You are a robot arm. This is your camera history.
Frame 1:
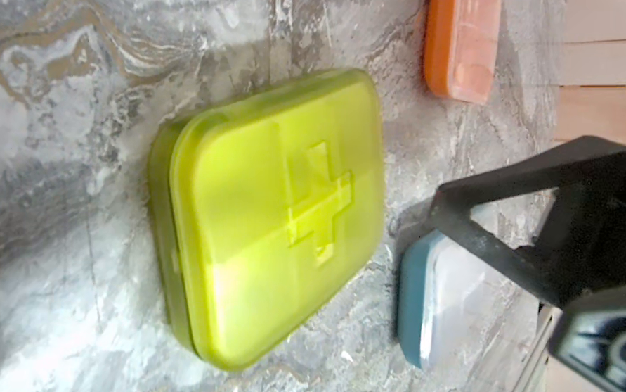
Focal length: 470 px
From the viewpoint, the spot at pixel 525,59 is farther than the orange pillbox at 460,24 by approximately 195 millimeters.
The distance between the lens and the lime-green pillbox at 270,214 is 133 millimeters.
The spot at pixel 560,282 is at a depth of 217 millimeters.
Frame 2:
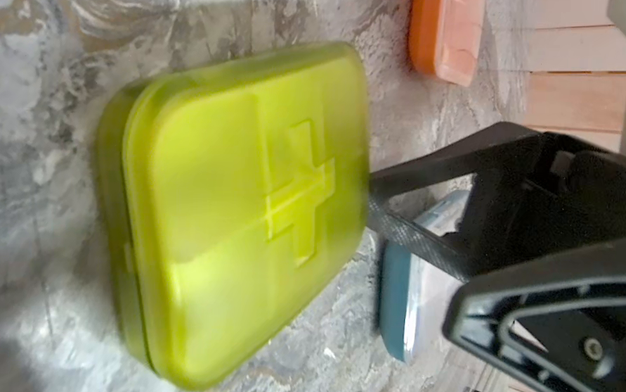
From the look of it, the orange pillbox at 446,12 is 233 millimeters from the camera.
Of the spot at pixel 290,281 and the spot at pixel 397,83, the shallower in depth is the spot at pixel 290,281.
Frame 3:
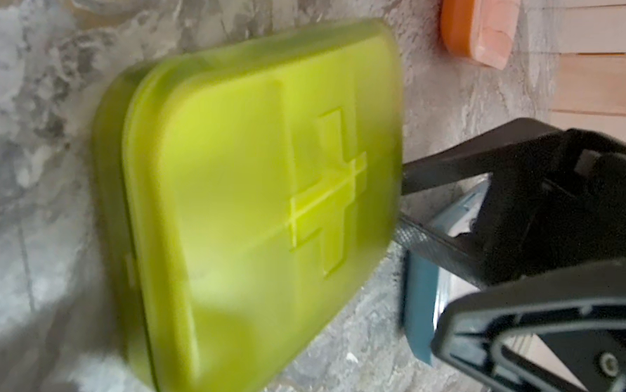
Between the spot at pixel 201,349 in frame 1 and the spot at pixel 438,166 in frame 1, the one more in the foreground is the spot at pixel 201,349 in frame 1.
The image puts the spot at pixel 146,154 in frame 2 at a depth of 89 millimeters.
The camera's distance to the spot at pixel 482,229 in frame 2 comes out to 209 millimeters.
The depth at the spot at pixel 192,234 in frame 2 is 99 millimeters.
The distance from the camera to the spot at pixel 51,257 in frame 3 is 79 millimeters.
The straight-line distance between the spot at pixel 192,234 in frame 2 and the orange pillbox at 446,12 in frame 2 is 182 millimeters.
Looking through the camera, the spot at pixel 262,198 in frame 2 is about 115 millimeters away.
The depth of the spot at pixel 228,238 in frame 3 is 89 millimeters.
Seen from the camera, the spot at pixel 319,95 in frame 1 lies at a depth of 144 millimeters.
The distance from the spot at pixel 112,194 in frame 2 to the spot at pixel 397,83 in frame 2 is 176 millimeters.
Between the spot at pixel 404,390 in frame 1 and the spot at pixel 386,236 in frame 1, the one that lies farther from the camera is the spot at pixel 404,390 in frame 1.
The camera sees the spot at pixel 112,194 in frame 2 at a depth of 98 millimeters.
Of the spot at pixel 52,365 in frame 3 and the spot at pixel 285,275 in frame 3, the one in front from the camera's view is the spot at pixel 52,365 in frame 3.
